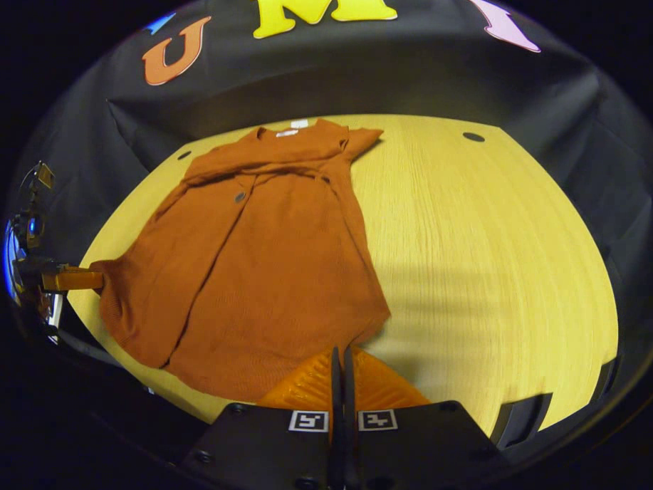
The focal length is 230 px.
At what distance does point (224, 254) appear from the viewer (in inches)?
10.19

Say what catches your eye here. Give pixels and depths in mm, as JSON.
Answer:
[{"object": "collar", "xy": [288, 134], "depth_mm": 474}]

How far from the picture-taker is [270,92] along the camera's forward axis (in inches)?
19.42

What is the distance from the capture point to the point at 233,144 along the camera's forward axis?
47.2 centimetres

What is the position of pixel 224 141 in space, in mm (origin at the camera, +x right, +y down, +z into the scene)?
(-316, -358, 580)

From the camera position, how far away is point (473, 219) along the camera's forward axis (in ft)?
0.794

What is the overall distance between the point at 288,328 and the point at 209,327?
0.087 metres

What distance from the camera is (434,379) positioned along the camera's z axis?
140mm

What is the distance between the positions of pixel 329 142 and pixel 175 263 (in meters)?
0.336

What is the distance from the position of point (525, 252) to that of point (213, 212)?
43.9cm

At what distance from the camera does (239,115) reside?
1.891 feet

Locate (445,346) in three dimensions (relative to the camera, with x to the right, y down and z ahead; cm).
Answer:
(10.0, 9.8, 15.7)

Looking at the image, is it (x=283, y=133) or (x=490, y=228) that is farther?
(x=283, y=133)

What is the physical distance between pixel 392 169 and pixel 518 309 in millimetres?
286

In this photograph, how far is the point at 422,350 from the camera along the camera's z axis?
0.160 m

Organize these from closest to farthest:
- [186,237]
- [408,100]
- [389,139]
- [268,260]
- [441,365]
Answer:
[441,365] → [268,260] → [186,237] → [389,139] → [408,100]

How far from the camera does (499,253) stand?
0.668ft

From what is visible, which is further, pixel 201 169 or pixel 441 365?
pixel 201 169
